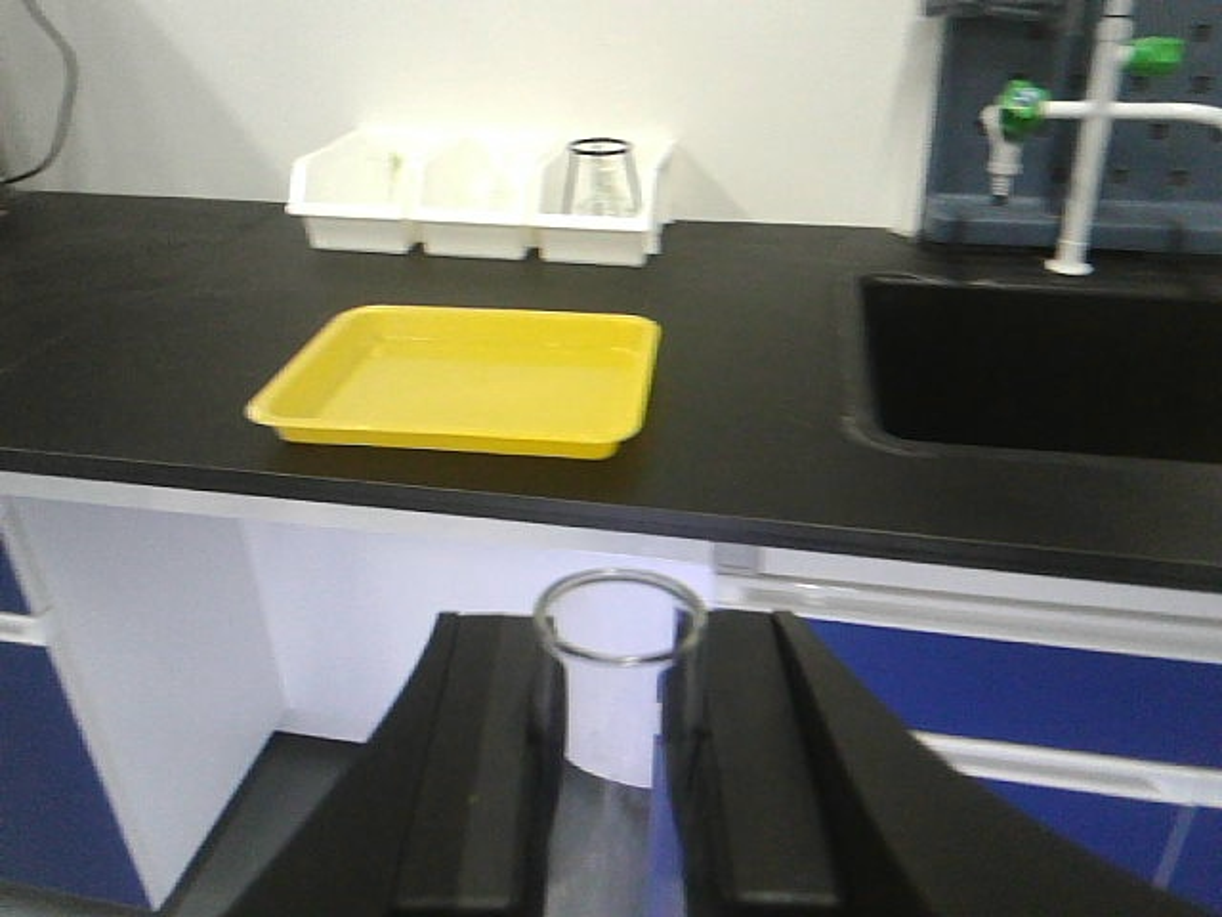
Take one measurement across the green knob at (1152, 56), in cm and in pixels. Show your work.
Actual span ≈ 5.3 cm
Endpoints: (1131, 56), (1182, 56)
Apparent span = 1182 − 1131 = 51 px
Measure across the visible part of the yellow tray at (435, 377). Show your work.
Actual span ≈ 34.1 cm
Endpoints: (281, 369), (647, 389)
Apparent span = √((647 − 281)² + (389 − 369)²) = 367 px
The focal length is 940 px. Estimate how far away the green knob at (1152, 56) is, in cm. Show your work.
Distance from the camera = focal length × actual span ÷ apparent span = 940 × 5.3 ÷ 51 = 97.7 cm
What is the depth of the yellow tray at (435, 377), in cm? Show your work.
Distance from the camera = focal length × actual span ÷ apparent span = 940 × 34.1 ÷ 367 = 87.3 cm
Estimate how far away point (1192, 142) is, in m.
1.185
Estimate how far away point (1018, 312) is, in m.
1.134
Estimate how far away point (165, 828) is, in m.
1.217
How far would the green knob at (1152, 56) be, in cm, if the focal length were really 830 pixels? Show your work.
Distance from the camera = focal length × actual span ÷ apparent span = 830 × 5.3 ÷ 51 = 86.3 cm
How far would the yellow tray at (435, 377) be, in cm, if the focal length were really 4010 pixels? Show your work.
Distance from the camera = focal length × actual span ÷ apparent span = 4010 × 34.1 ÷ 367 = 372.6 cm
